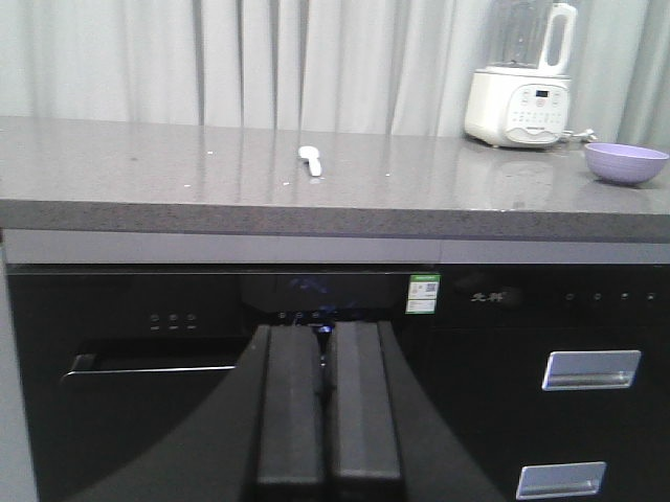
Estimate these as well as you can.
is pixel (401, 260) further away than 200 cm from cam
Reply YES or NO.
NO
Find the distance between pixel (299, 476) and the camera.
Pixel (299, 476) sits about 7.4 cm away.
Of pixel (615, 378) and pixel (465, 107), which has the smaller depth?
Pixel (615, 378) sits closer.
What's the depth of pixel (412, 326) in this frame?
Roughly 79.0 cm.
